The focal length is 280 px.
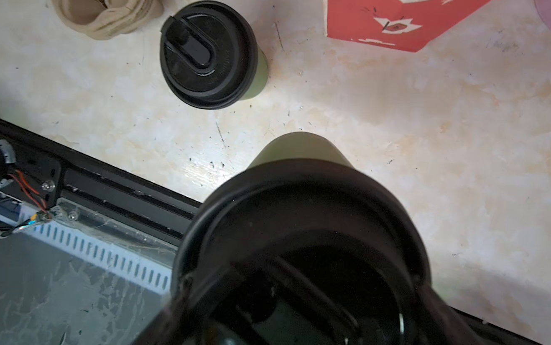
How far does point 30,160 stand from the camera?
0.43m

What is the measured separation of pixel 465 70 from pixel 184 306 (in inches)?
13.76

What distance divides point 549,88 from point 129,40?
0.52m

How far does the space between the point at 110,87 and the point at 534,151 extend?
1.760 feet

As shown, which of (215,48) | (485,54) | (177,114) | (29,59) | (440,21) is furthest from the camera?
(29,59)

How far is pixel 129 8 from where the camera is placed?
29.7 cm

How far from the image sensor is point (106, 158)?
1.372ft

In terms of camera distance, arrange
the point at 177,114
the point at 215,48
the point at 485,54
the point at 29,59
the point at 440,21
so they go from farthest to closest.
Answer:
the point at 29,59 > the point at 177,114 > the point at 485,54 > the point at 215,48 > the point at 440,21

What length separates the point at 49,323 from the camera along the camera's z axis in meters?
0.48

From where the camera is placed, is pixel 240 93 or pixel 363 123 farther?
pixel 363 123

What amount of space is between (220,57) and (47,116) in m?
0.34

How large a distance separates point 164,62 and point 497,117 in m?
0.35

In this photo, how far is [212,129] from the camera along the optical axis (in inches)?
14.78

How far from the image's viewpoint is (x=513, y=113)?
28.9cm

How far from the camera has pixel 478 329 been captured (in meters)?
0.34

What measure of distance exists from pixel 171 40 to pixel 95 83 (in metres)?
0.23

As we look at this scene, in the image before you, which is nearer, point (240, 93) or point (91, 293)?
point (240, 93)

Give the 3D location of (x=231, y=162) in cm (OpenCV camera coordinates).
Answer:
(-5.6, -1.5, 37.8)

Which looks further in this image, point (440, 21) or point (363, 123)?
point (363, 123)

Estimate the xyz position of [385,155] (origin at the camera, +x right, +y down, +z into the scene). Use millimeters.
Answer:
(135, -21, 330)

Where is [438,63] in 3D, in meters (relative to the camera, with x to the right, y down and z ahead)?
(0.190, -0.119, 0.297)

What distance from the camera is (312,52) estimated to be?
1.074ft

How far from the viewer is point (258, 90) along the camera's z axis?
313 millimetres
